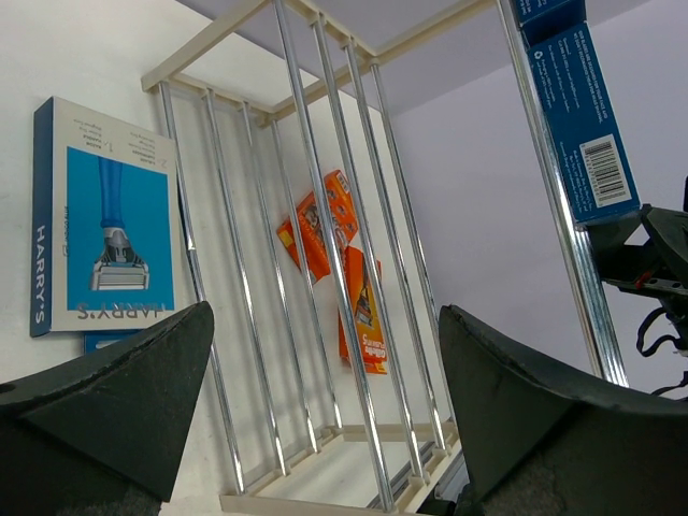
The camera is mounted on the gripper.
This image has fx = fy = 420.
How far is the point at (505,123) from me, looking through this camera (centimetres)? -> Approximately 89.5 centimetres.
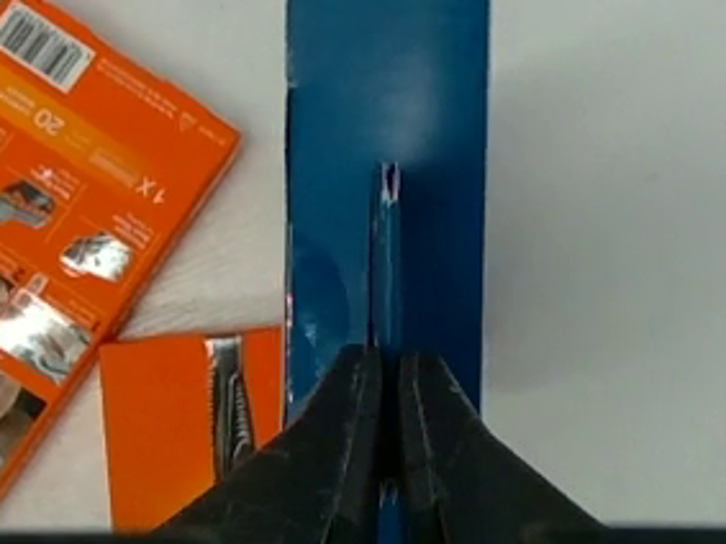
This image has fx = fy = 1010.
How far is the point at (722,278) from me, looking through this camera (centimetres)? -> Approximately 40.1 centimetres.
